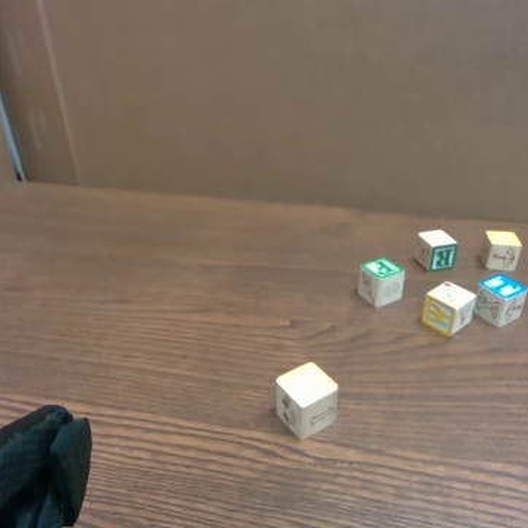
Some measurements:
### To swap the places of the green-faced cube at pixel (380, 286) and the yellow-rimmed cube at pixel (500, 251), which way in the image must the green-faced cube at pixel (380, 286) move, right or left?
Right.

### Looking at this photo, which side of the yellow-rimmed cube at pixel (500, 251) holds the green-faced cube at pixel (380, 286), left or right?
Left.

